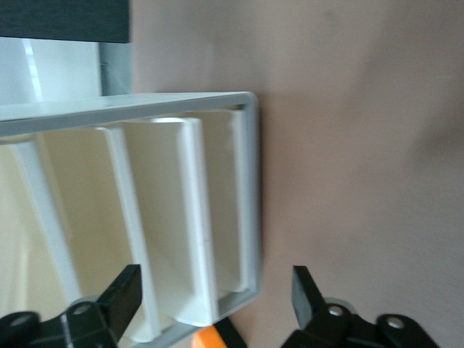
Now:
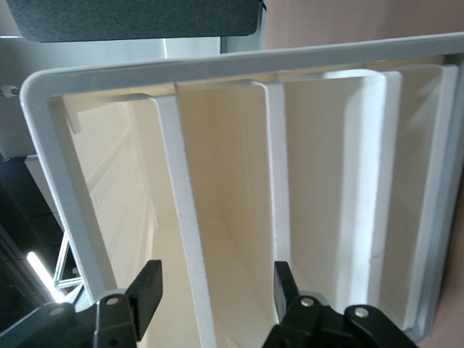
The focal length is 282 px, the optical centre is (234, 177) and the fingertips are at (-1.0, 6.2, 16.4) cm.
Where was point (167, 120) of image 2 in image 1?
[27, 162]
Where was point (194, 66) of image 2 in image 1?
[44, 123]
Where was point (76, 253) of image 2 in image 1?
out of view
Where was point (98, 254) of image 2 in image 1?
out of view
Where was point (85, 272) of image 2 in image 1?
out of view
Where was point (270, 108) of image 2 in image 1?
[114, 145]
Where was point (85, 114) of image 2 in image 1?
out of view
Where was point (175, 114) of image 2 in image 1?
[33, 156]
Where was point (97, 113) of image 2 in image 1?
out of view
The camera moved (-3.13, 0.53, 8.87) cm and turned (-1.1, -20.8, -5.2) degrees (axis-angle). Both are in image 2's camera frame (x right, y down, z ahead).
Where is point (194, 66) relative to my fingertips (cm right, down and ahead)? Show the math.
Same point in image 1: (44, 123)
Lens distortion: small
With the camera's turn undone = (44, 123) rotated by (1.1, 20.8, 5.2) degrees = (172, 115)
Disparity in y = 115 − 66 = 49 px
Pixels from centre = 115 − 177 = -62 px
Depth = (focal length × move down − pixels from centre × move ahead) ÷ disparity = (282 × 0.53 − (-62) × 8.87) ÷ 49 = (149.46 − (-549.94)) ÷ 49 = 699.4 ÷ 49 = 14.3 cm
Right of the camera = (x − centre x) × depth ÷ focal length = (194 − 234) × 14.3 ÷ 282 = -2.0 cm
Down from the camera = (y − centre y) × depth ÷ focal length = (66 − 177) × 14.3 ÷ 282 = -5.6 cm
Offset = (right, down, depth) − fingertips = (-2.0, -5.6, 14.3) − (-1.0, 6.2, 16.4) = (-1.0, -11.8, -2.1) cm
Would the fingertips close on that exact spot? no
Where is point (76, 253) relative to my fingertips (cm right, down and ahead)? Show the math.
Same point in image 1: out of view, so can't triangulate
Depth ≈ 16.6 cm
Right of the camera = (x − centre x) × depth ÷ focal length = (76 − 234) × 16.6 ÷ 282 = -9.3 cm
Down from the camera = (y − centre y) × depth ÷ focal length = (253 − 177) × 16.6 ÷ 282 = 4.5 cm
Offset = (right, down, depth) − fingertips = (-9.3, 4.5, 16.6) − (-1.0, 6.2, 16.4) = (-8.3, -1.7, 0.2) cm
Would the fingertips close on that exact spot? no
